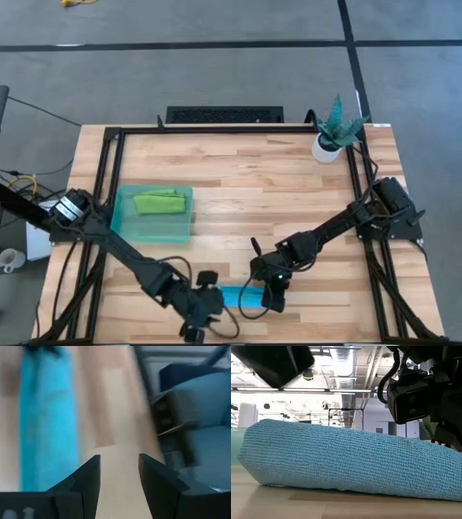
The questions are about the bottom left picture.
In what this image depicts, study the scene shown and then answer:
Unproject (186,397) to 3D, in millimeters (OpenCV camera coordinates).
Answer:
(87, -43, 198)

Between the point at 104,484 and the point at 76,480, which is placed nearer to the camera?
the point at 76,480

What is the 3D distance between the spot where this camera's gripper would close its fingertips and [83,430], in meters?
0.091

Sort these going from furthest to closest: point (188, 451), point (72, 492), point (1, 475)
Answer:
1. point (188, 451)
2. point (1, 475)
3. point (72, 492)

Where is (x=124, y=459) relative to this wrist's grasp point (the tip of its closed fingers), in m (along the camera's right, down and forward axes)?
(0.009, 0.013, 0.081)

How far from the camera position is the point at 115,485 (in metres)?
0.178

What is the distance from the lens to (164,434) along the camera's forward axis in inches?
8.20

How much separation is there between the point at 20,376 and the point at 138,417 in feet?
0.525

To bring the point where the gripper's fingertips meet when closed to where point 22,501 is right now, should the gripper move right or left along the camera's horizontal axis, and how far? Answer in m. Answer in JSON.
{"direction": "left", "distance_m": 0.023}

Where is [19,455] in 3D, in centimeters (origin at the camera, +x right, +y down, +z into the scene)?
(-10.3, 2.4, 15.9)

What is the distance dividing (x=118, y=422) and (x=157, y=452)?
0.211ft

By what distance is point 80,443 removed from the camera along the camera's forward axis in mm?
182

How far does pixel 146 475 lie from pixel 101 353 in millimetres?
206

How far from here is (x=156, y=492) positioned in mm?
79

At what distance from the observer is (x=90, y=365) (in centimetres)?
22.1

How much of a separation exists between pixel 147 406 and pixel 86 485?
18.2cm

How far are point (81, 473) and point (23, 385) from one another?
15.9 cm

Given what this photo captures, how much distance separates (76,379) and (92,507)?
0.576 ft

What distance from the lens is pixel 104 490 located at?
0.566 feet

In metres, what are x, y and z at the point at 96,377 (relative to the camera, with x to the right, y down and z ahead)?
(-0.026, -0.077, 0.218)

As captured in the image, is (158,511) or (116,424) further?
(116,424)

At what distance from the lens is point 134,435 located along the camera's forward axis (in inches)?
8.05

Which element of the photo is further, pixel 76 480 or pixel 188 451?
pixel 188 451

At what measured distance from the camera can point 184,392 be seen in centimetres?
19.9

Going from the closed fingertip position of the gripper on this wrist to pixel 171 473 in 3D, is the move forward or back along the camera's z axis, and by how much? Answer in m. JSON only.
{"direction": "back", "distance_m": 0.034}

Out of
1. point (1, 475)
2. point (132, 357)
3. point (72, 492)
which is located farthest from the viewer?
point (132, 357)

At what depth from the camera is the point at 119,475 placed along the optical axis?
183mm
